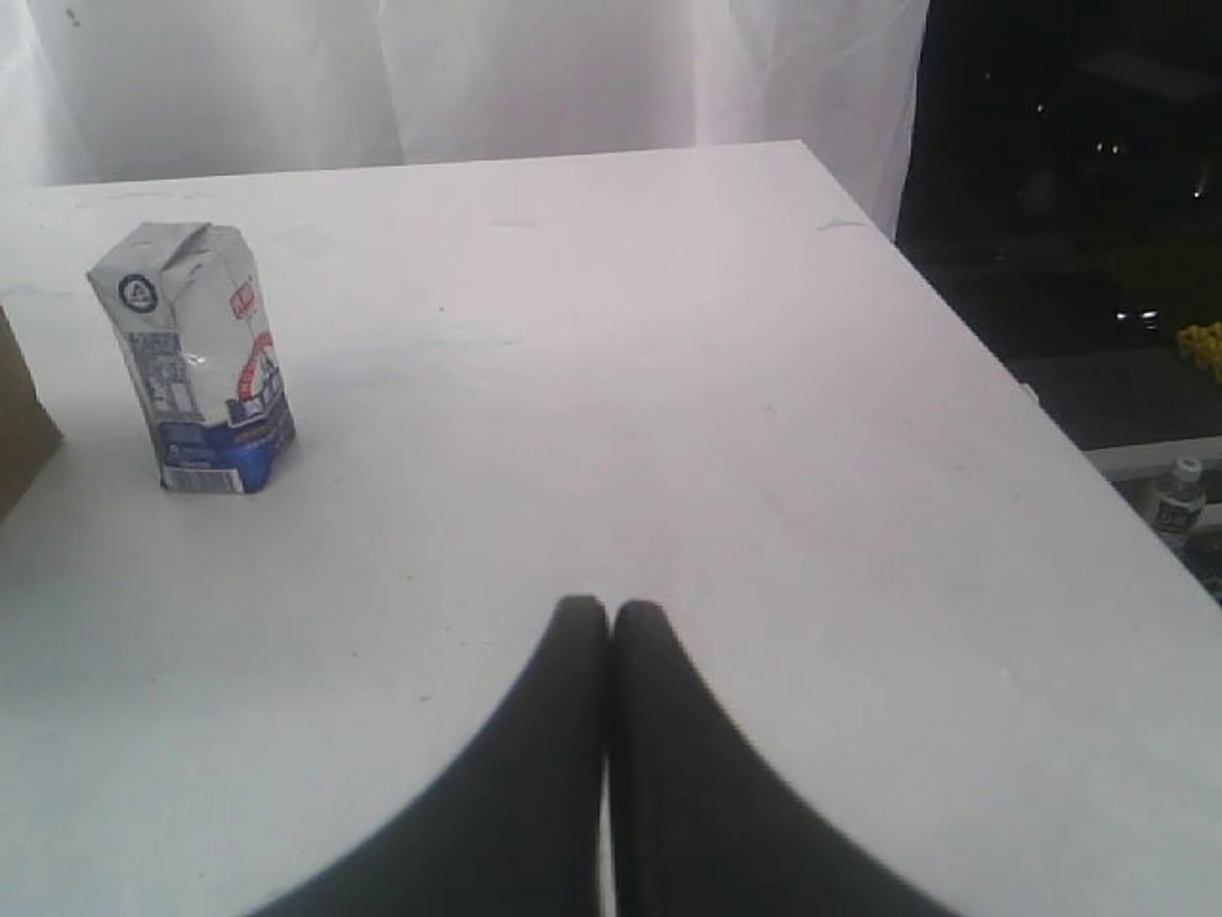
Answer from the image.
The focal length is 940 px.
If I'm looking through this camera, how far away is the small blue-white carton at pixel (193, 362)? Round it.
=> 14 in.
